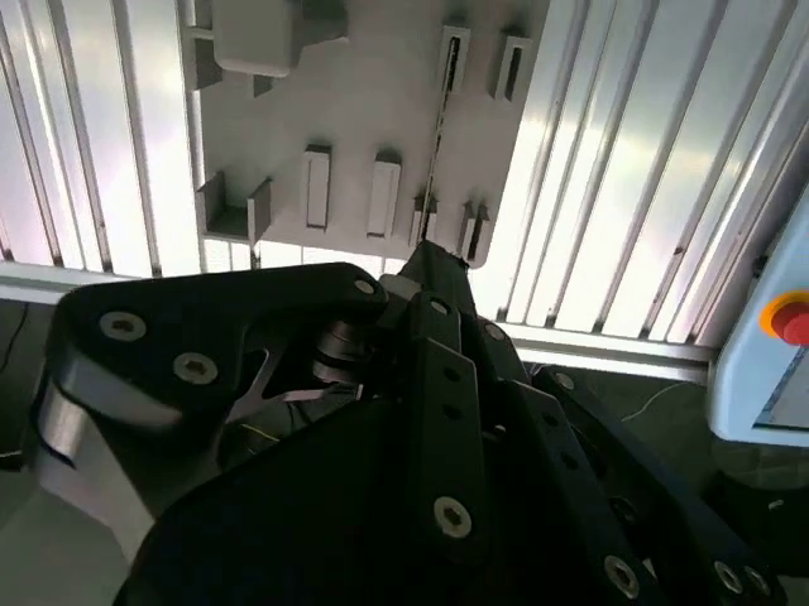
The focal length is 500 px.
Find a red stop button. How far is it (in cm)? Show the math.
Location: (790, 321)
Endpoints: (790, 303), (790, 344)
Size in the image = 344 - 303 = 41 px
True size ≈ 2.8 cm
Distance from the camera = focal length × true size / size in the image = 500 × 2.8 / 41 = 34.1 cm
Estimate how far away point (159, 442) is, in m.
0.068
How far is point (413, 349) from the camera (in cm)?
9.8
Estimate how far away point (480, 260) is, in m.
0.371
